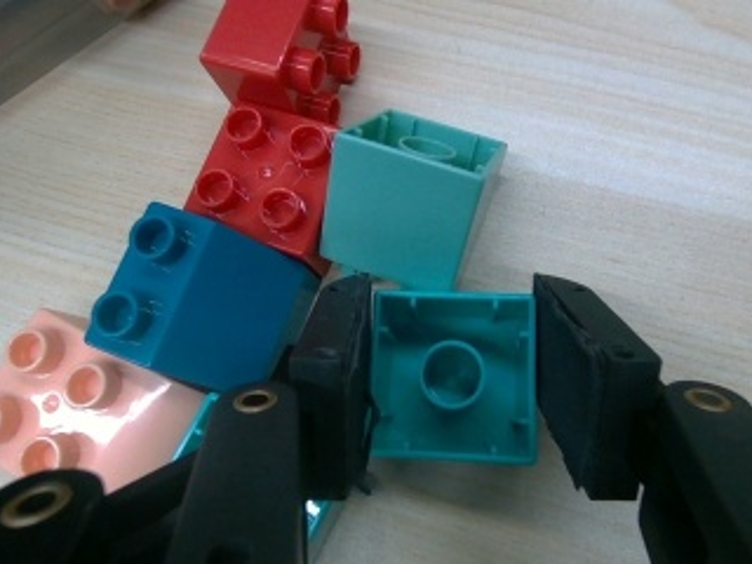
the teal block at x=452, y=379 distance to camera (mm)	91
depth reading for the blue block at x=193, y=292 (mm)	101
range the pink block at x=62, y=391 to the teal block at x=452, y=379 (mm)	80
the light-teal block at x=412, y=205 - width (mm)	31
farther of the table at x=736, y=153 and the light-teal block at x=412, y=205	table
lens-to-pink block at x=62, y=391 distance (mm)	104
